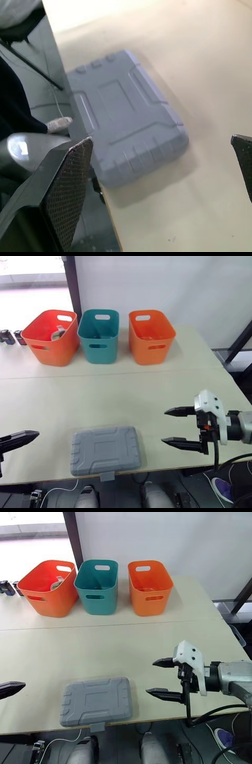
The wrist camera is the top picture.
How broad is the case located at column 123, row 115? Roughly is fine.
Approximately 4 inches
